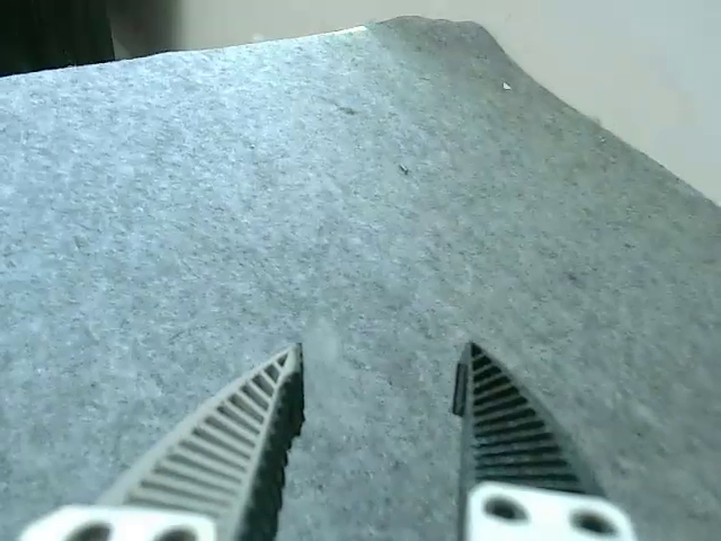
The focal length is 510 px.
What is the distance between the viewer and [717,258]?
30.5cm

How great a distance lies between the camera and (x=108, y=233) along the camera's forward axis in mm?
243

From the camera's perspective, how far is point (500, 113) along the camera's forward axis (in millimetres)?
360

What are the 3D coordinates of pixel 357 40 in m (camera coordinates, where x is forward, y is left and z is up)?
(0.382, 0.001, 0.175)

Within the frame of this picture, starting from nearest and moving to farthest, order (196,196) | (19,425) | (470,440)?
(470,440) < (19,425) < (196,196)

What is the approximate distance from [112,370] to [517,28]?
0.433m

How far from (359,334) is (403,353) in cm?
2.2

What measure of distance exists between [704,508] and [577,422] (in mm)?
61

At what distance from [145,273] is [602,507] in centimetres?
21.1

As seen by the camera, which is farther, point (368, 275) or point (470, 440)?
point (368, 275)

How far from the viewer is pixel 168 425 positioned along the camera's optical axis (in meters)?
0.196

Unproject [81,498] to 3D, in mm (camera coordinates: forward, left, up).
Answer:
(176, 96, -78)

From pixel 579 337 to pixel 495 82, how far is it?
0.709ft

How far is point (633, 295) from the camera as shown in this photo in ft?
0.911

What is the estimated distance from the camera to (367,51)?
376 millimetres

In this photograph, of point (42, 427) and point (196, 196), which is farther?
point (196, 196)

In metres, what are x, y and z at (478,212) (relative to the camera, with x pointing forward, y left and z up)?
(0.296, -0.069, 0.036)

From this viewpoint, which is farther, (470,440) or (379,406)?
(379,406)

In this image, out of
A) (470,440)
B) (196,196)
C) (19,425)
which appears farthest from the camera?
(196,196)

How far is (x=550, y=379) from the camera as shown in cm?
23.7

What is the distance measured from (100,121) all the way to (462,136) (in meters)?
0.218

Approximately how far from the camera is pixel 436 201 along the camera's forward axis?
0.295m

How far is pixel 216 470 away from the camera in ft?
0.286
